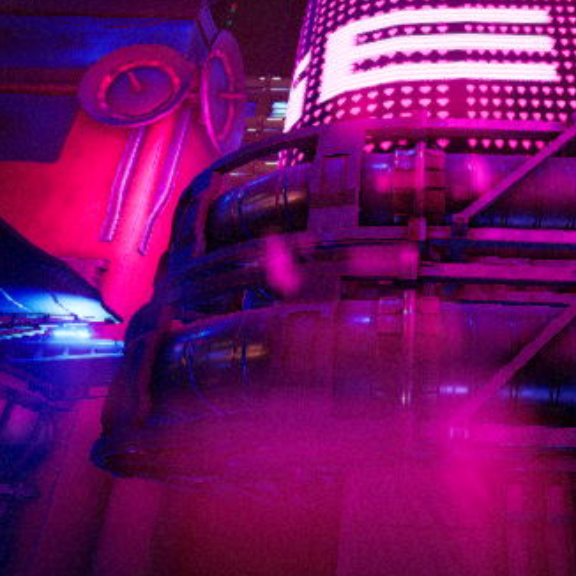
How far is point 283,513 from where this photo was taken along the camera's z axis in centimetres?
2226

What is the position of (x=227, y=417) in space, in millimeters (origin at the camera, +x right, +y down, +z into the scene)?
(-878, 2032, 9875)

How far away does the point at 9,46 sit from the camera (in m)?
26.6

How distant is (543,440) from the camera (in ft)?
19.5

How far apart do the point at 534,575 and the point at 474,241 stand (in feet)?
16.8

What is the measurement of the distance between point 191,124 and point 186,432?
2018 centimetres

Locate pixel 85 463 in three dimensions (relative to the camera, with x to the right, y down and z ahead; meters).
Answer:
(-5.87, 5.16, 19.59)

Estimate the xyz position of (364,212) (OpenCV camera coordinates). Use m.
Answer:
(1.17, -1.14, 8.30)

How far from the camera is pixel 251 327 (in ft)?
25.1

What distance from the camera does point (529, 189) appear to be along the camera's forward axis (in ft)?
25.1

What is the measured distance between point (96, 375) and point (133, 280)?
531 cm

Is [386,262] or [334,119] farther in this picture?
[334,119]

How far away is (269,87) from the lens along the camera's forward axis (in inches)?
1961

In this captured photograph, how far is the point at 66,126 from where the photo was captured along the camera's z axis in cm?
2397

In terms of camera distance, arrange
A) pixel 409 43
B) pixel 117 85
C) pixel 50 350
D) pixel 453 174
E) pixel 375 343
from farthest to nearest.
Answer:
1. pixel 117 85
2. pixel 50 350
3. pixel 409 43
4. pixel 453 174
5. pixel 375 343

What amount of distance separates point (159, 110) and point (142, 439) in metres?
16.3

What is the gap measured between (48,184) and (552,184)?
64.2ft

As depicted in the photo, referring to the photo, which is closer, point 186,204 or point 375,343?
point 375,343

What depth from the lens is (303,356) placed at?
6.92 m

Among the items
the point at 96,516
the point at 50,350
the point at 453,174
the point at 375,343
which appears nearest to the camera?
the point at 375,343

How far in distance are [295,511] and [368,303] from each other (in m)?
16.8

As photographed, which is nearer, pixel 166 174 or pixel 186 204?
pixel 186 204

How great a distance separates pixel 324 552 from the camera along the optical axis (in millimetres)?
21006
